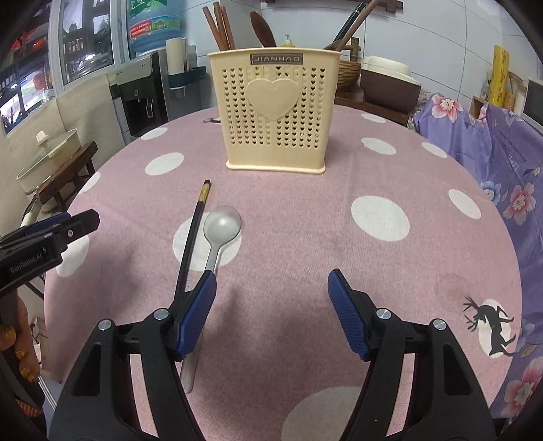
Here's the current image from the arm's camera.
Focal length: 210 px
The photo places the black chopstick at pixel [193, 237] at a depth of 7.5 inches.
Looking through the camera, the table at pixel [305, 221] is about 8.1 inches away.
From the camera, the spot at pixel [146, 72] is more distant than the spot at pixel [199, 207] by 14.5 inches.
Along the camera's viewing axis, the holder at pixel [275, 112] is 8.3 inches out.
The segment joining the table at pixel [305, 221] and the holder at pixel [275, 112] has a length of 4.9 inches.
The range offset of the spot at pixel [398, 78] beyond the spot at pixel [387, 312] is 15.7 inches.
